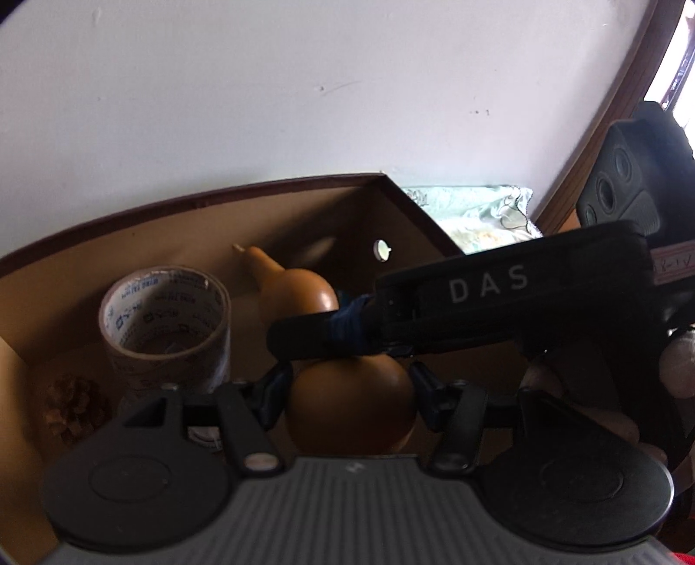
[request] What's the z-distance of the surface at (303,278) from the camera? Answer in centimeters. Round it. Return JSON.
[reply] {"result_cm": 15}
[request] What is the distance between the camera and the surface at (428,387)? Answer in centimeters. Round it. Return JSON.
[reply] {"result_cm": 11}
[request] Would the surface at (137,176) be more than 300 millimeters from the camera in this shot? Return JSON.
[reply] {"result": false}
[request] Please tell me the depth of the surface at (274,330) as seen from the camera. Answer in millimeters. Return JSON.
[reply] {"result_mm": 130}
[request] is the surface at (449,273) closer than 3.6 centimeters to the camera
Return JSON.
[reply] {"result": false}
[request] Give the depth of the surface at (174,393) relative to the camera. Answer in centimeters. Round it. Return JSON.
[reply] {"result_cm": 8}
